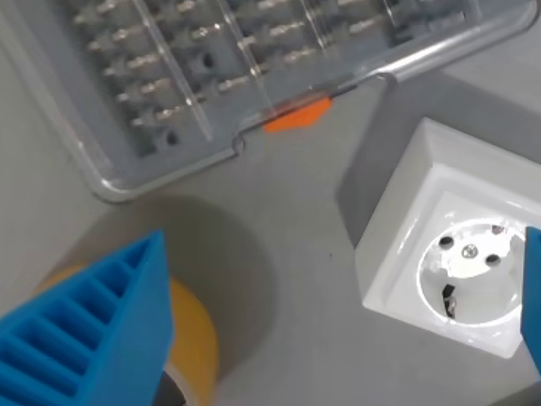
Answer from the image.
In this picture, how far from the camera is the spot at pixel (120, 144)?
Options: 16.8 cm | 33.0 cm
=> 33.0 cm
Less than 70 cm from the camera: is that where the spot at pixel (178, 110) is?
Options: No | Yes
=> Yes
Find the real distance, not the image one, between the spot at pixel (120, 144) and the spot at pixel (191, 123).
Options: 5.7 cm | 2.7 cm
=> 2.7 cm
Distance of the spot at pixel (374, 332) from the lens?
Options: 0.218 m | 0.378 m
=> 0.378 m
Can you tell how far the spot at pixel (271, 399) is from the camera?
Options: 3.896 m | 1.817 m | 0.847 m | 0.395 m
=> 0.395 m
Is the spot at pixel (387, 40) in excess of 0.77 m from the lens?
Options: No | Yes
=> No
